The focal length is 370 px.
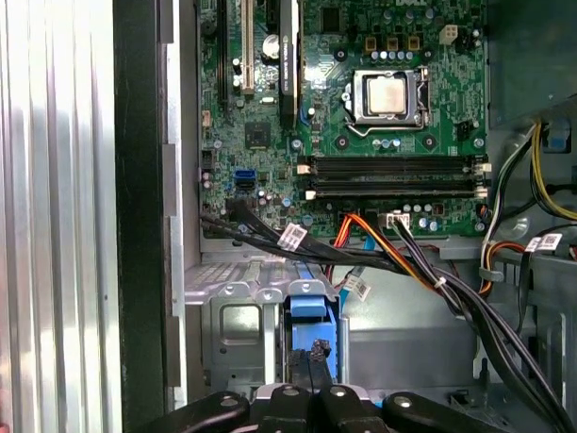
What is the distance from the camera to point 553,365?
304mm

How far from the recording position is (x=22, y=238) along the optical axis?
1.079ft

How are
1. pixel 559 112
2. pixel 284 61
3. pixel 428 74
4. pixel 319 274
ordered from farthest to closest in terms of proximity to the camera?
pixel 428 74, pixel 559 112, pixel 284 61, pixel 319 274

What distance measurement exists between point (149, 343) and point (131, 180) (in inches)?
2.76

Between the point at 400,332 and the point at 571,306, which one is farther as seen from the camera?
the point at 400,332

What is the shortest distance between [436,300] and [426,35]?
0.766ft

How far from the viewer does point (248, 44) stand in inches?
12.14

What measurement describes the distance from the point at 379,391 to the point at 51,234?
32.9cm

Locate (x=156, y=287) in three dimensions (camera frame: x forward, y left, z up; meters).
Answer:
(0.158, 0.057, -0.030)

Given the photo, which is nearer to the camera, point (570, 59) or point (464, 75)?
point (570, 59)

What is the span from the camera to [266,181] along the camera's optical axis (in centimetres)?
31.5

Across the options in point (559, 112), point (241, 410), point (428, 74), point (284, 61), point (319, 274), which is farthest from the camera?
point (428, 74)

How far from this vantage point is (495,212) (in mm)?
316

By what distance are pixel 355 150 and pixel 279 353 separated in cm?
19.5

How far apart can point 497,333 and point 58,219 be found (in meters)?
0.360

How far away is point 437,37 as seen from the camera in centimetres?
32.0

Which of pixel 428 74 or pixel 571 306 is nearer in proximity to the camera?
pixel 571 306

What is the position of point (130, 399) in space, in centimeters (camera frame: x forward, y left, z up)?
(15.8, 6.8, -7.9)

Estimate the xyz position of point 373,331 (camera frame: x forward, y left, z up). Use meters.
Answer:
(0.338, -0.077, -0.104)

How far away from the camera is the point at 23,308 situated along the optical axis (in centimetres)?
33.0

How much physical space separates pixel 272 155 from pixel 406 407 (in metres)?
0.239

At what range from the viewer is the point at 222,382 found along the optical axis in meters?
0.328

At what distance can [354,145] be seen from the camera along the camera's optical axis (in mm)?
319
